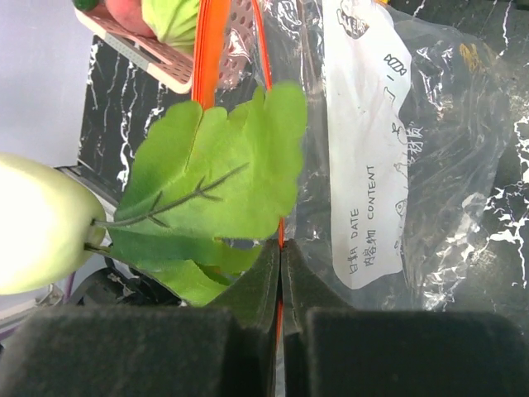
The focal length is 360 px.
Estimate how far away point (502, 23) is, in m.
0.287
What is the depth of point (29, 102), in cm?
54.9
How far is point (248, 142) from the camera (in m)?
0.134
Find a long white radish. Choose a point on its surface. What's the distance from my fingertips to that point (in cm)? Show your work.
Where the fingertips would meet: at (281, 248), depth ≈ 14.9 cm
Long white radish: at (16, 212), depth ≈ 11.9 cm
Forward = object depth - fingertip depth = 11.9 - 14.9 = -3.0 cm
Right of the fingertips ≈ -8.9 cm
Down from the fingertips ≈ -1.5 cm
Total distance = √(forward² + right² + down²) = √((-3.0)² + (-8.9)² + (-1.5)²) = 9.5 cm
